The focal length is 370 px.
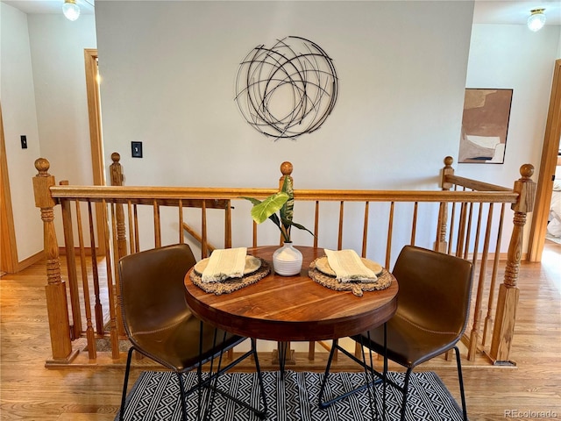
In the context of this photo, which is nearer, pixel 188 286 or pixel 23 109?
pixel 188 286

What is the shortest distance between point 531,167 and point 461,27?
1563 millimetres

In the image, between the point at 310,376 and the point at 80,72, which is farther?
the point at 80,72

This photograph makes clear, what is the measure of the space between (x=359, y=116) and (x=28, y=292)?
3267 millimetres

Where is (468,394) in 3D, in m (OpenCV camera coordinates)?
(1.01, 0.99, 1.99)

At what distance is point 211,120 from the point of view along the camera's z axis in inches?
119

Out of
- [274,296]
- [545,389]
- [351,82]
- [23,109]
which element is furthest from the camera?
[23,109]

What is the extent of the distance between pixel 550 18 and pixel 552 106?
2.94 feet

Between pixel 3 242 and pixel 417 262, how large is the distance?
12.8 feet

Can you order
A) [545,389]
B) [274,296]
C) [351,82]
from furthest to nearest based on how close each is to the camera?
[351,82], [545,389], [274,296]

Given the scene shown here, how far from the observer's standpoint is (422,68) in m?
2.98

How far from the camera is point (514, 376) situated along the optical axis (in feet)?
7.02

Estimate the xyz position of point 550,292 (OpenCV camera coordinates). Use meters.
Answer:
(2.55, 0.77, 3.49)

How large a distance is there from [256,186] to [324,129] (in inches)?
29.0

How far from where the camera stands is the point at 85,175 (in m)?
4.20

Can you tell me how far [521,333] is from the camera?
8.81 ft

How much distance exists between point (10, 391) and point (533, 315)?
3.64 meters

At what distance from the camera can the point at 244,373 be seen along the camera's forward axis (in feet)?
6.95

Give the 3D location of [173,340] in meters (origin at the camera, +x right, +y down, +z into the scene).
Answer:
(-0.44, 0.54, 1.54)

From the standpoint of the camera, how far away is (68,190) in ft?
6.23

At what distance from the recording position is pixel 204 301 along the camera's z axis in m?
1.25

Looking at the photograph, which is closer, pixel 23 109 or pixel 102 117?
pixel 102 117

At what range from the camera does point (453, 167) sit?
3.14 metres
